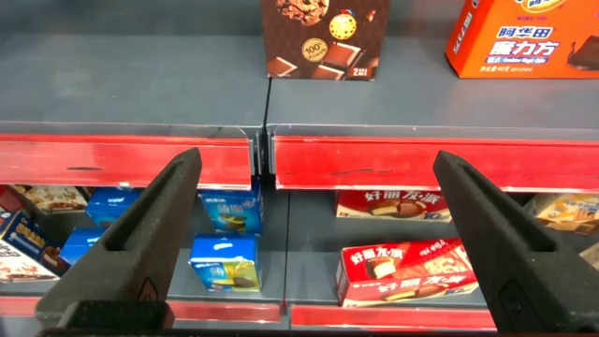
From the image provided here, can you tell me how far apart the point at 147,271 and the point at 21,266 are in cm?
62.7

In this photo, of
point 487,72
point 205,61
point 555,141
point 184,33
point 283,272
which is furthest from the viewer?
point 283,272

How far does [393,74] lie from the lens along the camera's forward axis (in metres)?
0.261

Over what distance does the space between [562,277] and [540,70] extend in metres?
0.249

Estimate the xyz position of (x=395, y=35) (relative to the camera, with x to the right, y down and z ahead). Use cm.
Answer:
(9.8, -13.3, 30.5)

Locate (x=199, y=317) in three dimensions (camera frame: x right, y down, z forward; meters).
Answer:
(-0.175, 0.268, 0.540)

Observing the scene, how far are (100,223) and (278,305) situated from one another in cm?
33.6

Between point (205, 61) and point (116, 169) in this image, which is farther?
point (205, 61)

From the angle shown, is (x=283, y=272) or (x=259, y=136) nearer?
(x=259, y=136)

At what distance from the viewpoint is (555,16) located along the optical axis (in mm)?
215

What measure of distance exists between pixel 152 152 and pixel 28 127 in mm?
94

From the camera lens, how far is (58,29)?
32.1 centimetres

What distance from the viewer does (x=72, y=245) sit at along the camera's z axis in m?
0.457

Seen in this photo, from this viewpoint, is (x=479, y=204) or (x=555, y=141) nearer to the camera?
(x=479, y=204)

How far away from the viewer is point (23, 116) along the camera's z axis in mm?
230

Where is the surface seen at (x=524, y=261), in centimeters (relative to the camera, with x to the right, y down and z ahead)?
(5.6, 2.3, 7.4)

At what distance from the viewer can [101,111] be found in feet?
0.770

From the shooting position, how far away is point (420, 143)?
0.214 meters

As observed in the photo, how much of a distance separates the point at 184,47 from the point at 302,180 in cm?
18.4

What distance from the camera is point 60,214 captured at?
636 mm

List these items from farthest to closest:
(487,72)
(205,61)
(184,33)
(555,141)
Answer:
(184,33), (205,61), (487,72), (555,141)

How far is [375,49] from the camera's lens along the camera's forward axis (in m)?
0.235

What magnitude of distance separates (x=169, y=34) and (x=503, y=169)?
329 mm
